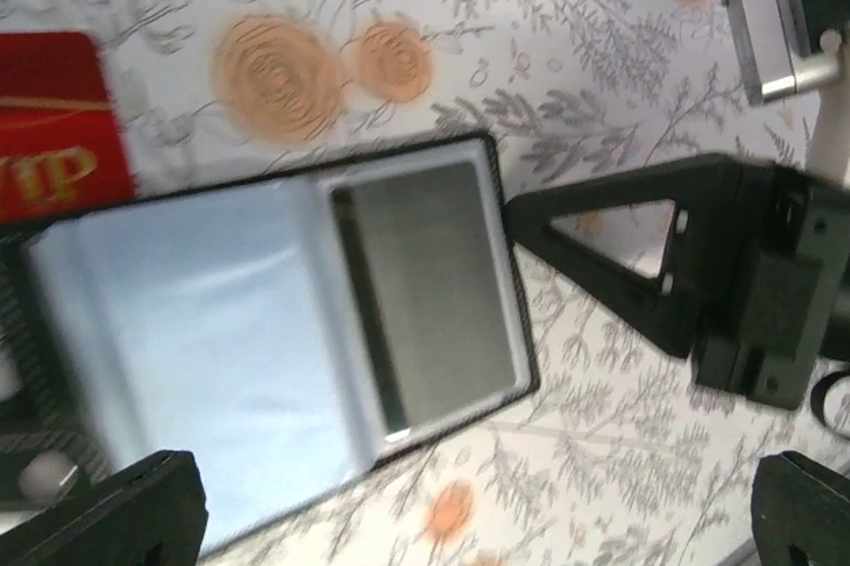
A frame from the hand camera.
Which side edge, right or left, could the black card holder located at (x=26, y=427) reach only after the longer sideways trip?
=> Right.
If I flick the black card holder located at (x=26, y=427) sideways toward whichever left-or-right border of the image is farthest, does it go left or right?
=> Right.
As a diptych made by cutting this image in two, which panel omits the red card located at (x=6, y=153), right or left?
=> Right.
